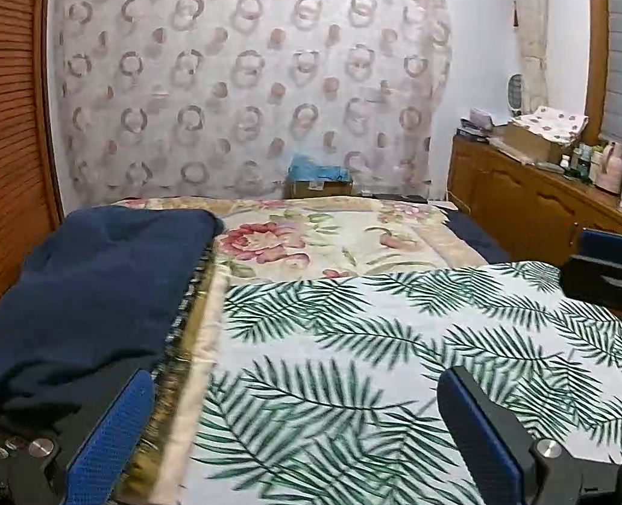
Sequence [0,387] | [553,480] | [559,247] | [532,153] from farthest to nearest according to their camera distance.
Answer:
[532,153], [559,247], [0,387], [553,480]

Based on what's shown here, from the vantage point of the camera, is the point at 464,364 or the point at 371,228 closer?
the point at 464,364

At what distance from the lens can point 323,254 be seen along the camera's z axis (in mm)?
1052

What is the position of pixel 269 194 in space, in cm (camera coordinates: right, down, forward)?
(-22.8, -32.5, 205.7)

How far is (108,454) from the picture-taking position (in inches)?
2.94

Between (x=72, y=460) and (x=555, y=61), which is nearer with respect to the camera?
(x=72, y=460)

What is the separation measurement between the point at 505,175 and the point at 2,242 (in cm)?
204.3

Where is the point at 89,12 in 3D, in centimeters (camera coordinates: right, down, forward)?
(-114.2, -129.3, 140.8)

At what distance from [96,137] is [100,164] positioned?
0.162 m

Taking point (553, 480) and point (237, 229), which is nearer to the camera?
point (553, 480)

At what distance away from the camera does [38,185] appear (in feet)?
2.944

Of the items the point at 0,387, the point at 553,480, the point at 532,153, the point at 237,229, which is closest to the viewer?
the point at 553,480

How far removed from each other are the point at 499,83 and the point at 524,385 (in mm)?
2294

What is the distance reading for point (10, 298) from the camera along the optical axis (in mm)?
221

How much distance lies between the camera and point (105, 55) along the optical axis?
1.542 m

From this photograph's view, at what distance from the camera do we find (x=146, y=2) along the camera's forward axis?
1.465 m

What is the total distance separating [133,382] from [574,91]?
223.9 centimetres

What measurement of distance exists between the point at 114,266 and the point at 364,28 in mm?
1950

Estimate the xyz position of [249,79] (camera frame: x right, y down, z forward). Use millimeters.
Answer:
(-311, -900, 1775)

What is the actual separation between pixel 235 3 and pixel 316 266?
148.5 cm

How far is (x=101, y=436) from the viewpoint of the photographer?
7.3 cm

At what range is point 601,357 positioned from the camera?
316mm

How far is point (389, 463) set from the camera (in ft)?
0.736
